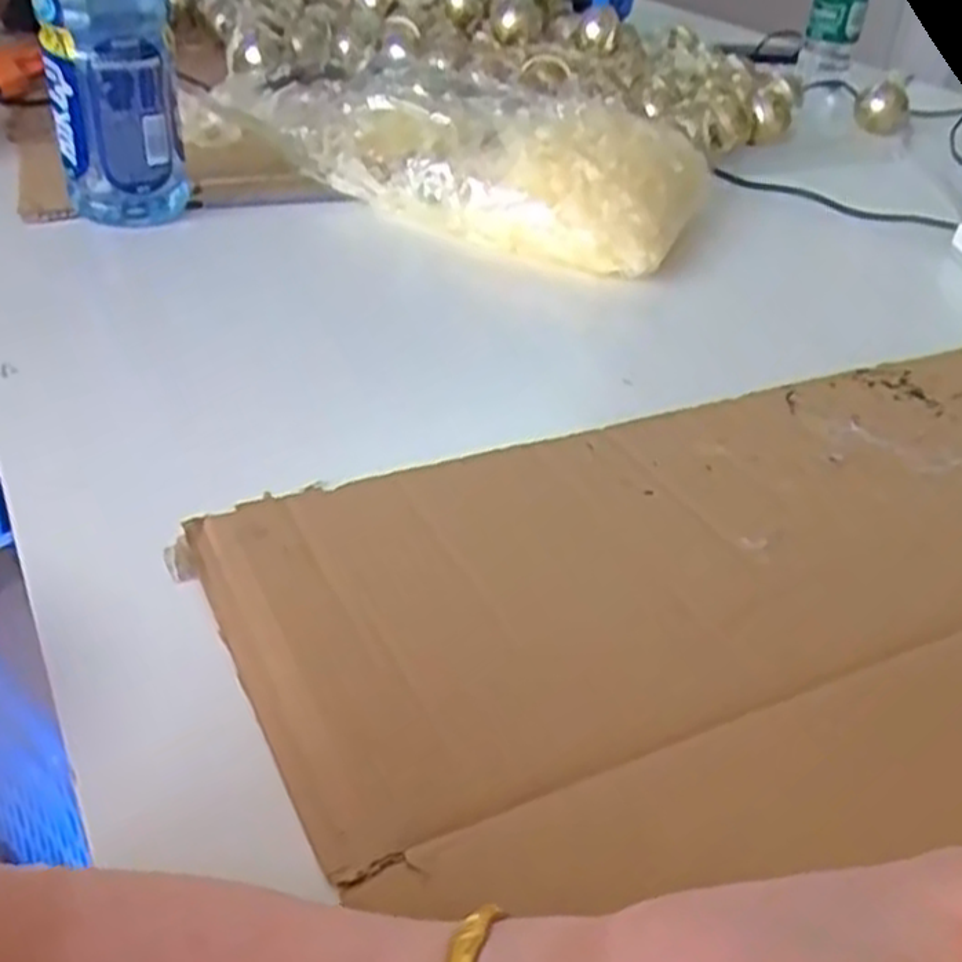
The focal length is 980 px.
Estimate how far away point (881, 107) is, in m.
1.027
